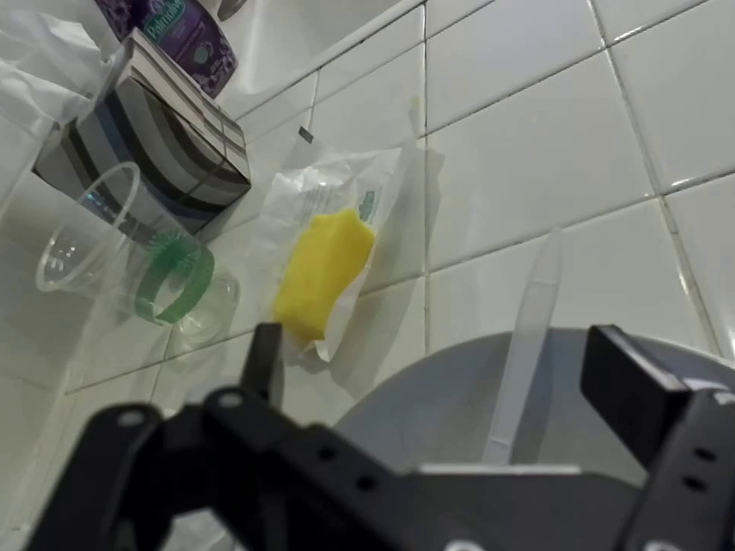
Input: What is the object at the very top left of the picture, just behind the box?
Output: It is a purple Palmolive bottle.
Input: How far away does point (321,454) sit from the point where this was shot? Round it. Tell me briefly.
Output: 9 centimetres, roughly.
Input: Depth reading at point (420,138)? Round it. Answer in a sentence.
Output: It's 37 centimetres away.
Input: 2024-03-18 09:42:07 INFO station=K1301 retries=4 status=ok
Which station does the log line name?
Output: Station K1301
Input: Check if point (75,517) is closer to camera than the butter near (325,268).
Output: yep
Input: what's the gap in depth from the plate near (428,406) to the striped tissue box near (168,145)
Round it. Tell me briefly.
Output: Something like 18 centimetres.
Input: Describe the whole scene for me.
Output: A black gripper is held over a white tiled counter, with a round grey plate or dish beneath it and a long translucent strip lying on the dish. Nearby are a yellow block on a clear and white wrapper, a clear plastic cup and a green ring-shaped item. A striped box and a purple bottle stand farther back on the left.
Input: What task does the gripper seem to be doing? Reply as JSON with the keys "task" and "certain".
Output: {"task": "handling items on a tiled counter, possibly about to pick something up", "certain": false}
